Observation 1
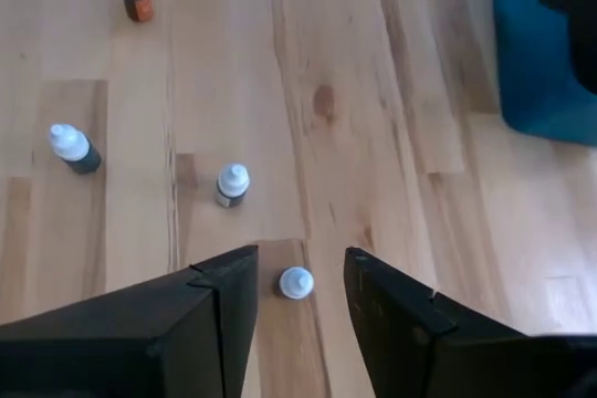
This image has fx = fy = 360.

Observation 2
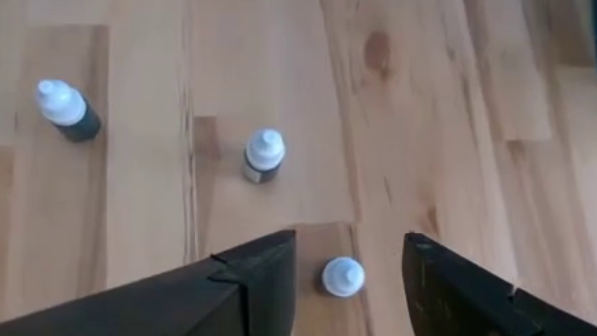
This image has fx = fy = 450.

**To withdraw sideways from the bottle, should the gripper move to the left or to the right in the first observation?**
right

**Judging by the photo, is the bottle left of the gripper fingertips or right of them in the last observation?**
left

